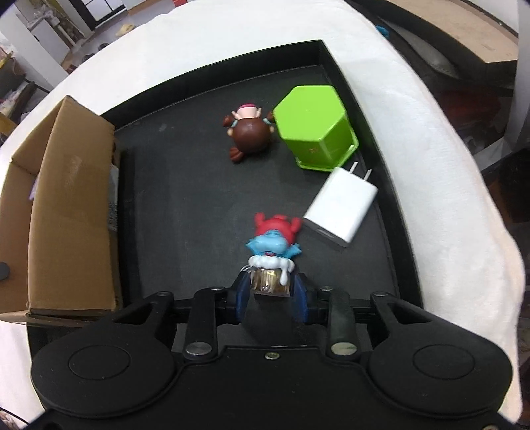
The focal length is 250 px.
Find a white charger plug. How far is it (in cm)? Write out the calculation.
Location: (335, 214)
Edge pixels: (321, 188), (365, 213)
Size in pixels = sqrt((365 - 321)^2 + (213 - 188)^2) = 51 px
Actual size ≈ 3.6 cm
Distance from the camera = focal length * actual size / size in pixels = 250 * 3.6 / 51 = 17.6 cm
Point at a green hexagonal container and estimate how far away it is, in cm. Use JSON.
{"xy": [313, 126], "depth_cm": 14.8}
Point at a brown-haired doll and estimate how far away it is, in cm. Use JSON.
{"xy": [249, 130], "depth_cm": 18.5}
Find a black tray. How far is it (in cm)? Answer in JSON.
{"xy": [188, 206], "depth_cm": 20.5}
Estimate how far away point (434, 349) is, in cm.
4.9
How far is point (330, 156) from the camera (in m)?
0.166
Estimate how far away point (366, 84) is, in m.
0.205
